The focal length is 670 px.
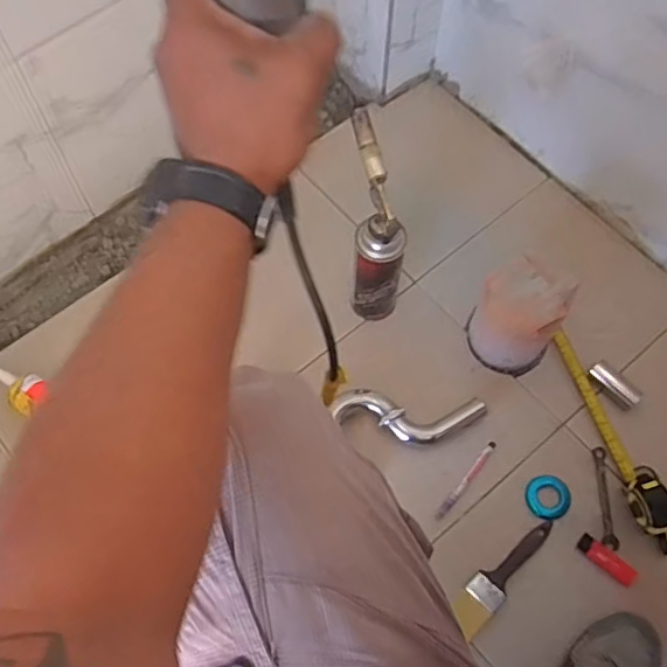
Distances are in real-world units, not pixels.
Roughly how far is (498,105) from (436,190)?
0.189 metres

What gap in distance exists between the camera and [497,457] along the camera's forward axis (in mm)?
905

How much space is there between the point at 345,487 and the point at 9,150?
701 mm

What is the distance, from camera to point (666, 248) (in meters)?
1.038

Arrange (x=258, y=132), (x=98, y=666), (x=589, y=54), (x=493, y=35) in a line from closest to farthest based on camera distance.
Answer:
(x=98, y=666) < (x=258, y=132) < (x=589, y=54) < (x=493, y=35)

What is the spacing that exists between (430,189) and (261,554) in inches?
31.69

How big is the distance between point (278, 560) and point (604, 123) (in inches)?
33.93

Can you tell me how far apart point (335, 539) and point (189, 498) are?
14.5 centimetres

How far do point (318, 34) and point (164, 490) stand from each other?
0.239 metres

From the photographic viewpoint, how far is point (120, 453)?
280 millimetres

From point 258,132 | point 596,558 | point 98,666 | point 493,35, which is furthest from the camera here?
point 493,35

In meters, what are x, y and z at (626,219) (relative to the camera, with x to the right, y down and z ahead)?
(0.453, -0.172, 1.069)

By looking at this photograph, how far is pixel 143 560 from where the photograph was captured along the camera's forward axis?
0.272 metres

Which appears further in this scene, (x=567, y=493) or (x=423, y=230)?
(x=423, y=230)

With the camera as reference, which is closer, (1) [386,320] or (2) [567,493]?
(2) [567,493]

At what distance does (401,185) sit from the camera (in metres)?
1.085

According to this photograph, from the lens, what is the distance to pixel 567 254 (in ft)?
3.607

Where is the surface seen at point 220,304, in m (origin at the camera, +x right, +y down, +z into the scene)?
(-0.055, -0.013, 0.334)

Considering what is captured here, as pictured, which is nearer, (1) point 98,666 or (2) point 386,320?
(1) point 98,666

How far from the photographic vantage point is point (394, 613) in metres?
0.415

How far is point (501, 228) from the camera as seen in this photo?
1.079 m

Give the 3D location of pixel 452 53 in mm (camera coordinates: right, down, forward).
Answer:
(194, -448, 1159)

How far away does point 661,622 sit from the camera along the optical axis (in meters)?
0.800
